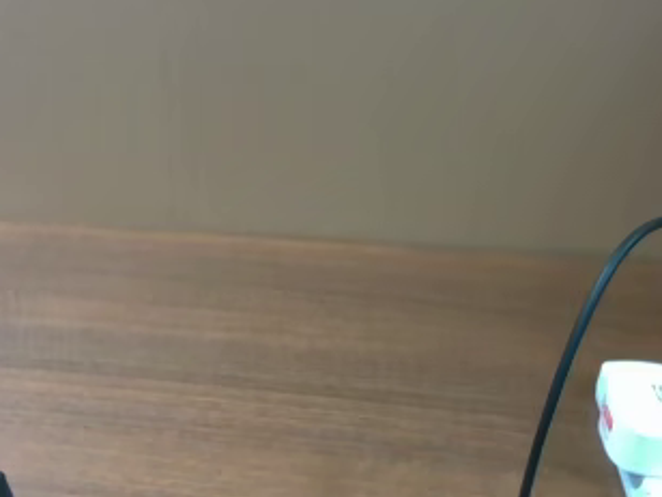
**Question:** Please determine whether pixel <327, 173> is closer to the camera than pixel <635, 315>.
**Answer:** nope

**Question:** What depth does the camera see pixel <241, 130> at, in inches?
**Answer:** Somewhere near 24 in.

**Question:** How far is it from pixel <508, 5> over to pixel <635, 315>, in inches?
**Answer:** Close to 10 in.

